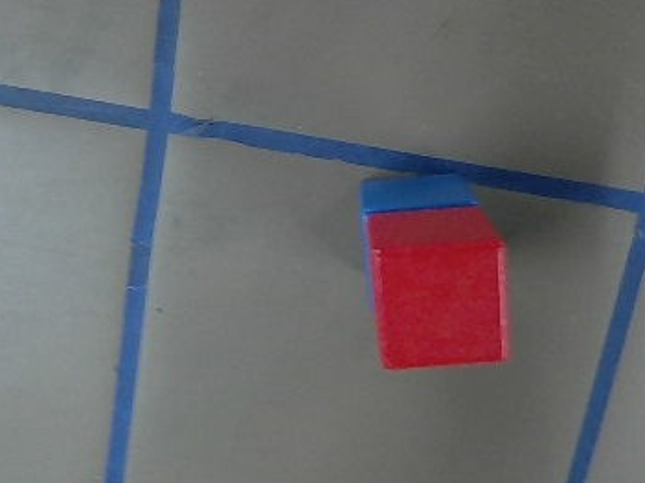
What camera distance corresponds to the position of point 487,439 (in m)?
0.447

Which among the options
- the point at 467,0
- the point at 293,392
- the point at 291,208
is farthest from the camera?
the point at 293,392

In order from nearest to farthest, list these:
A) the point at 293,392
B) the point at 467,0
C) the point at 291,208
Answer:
1. the point at 467,0
2. the point at 291,208
3. the point at 293,392

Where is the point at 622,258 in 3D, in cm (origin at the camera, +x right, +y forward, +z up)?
(14.6, 41.7, -0.8)

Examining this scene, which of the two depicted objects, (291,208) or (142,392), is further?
(142,392)

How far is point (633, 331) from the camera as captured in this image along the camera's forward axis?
1.407 feet

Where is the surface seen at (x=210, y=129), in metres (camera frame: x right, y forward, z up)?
(-0.053, 0.400, 0.053)

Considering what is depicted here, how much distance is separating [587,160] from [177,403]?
0.236 meters

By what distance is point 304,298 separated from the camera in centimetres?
42.5

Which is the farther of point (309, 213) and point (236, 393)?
point (236, 393)

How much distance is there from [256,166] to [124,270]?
85 mm

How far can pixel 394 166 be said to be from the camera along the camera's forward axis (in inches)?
15.91

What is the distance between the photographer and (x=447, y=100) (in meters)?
0.395

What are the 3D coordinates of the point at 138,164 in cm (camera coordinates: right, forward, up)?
(-8.7, 40.5, 3.7)

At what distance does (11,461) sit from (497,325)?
0.276 m

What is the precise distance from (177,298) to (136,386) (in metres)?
0.053

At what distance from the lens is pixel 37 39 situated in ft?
1.272

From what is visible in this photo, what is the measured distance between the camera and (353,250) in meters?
0.417

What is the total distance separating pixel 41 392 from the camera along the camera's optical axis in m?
0.441

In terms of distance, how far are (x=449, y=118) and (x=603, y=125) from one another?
2.84 inches

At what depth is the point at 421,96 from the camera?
1.294 feet

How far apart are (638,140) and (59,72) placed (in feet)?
0.893
